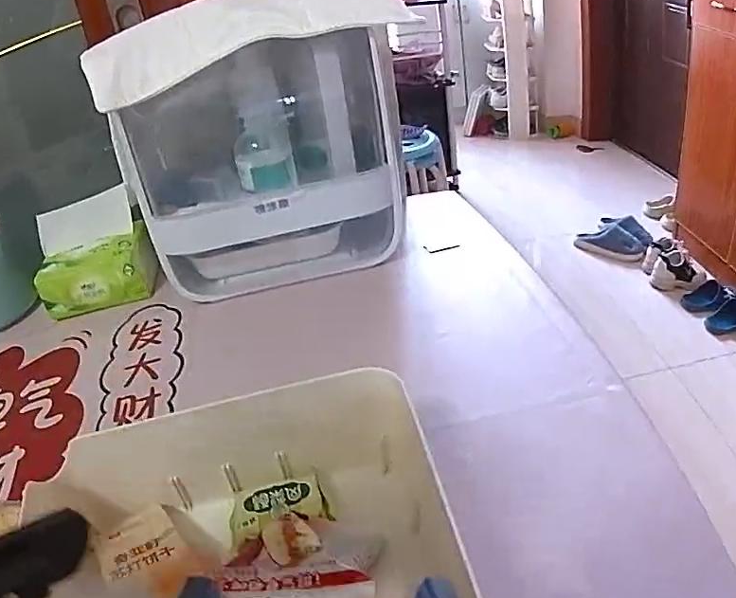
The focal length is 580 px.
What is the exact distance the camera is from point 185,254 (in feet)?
1.870

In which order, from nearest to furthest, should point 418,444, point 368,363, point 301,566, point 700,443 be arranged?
1. point 301,566
2. point 418,444
3. point 368,363
4. point 700,443

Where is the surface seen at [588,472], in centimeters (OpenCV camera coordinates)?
(15.9, 11.5, 37.7)

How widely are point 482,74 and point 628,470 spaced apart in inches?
120.48

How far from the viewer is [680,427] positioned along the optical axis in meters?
1.309

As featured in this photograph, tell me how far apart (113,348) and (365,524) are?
1.147 feet

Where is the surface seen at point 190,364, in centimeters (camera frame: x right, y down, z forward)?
(-16.4, 5.8, 52.0)

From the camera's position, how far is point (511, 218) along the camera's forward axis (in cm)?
227.1

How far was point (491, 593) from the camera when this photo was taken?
308 millimetres

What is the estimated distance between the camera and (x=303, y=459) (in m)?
0.374

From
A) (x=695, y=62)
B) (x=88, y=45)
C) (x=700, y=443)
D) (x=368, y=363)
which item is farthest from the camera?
(x=695, y=62)

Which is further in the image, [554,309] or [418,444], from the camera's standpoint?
[554,309]

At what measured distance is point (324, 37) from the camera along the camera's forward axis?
484mm

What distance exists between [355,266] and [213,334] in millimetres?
165

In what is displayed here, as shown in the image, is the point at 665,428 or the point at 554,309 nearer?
the point at 554,309

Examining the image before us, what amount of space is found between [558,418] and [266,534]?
0.248 meters

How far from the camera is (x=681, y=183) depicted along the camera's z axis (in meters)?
1.920

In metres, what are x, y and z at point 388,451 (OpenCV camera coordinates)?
(0.015, 0.102, 0.379)

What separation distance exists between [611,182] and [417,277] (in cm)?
230.2

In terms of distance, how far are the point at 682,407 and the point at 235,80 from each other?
4.489 ft

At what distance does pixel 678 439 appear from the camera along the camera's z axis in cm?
127.6

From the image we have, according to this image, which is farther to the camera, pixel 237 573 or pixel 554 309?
pixel 554 309

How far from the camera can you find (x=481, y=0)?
2826 millimetres
